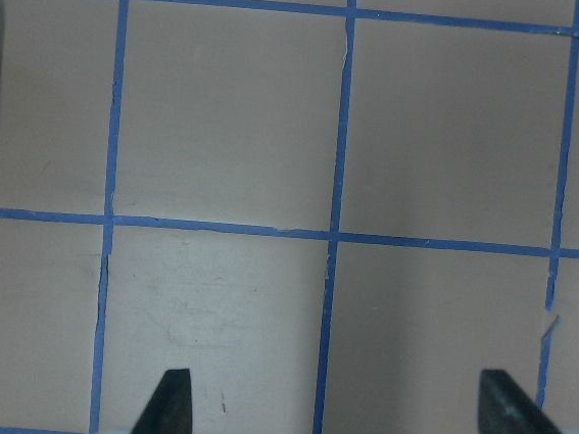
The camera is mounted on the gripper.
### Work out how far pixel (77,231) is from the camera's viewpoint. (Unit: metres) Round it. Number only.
0.51

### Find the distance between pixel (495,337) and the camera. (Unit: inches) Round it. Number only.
20

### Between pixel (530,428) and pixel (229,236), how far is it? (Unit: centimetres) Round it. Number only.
42

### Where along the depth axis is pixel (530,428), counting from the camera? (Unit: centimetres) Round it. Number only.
11

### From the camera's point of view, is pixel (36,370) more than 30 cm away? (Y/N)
Y

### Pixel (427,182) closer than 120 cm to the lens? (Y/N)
Y

